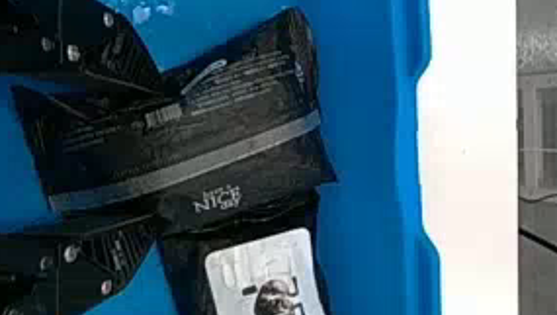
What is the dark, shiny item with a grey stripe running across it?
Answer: It is a black packet with printed text on it.
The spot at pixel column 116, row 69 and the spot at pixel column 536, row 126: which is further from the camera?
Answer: the spot at pixel column 536, row 126
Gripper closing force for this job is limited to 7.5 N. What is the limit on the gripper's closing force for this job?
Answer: The gripper's closing force is limited to 7.5 N.
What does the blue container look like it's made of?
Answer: It looks like it's made of plastic.
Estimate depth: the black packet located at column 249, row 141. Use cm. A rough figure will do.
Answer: 19 centimetres
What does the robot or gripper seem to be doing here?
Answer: It seems to be picking up or handling black packets in a blue container.
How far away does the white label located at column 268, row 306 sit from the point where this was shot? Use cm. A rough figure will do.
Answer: 20 centimetres
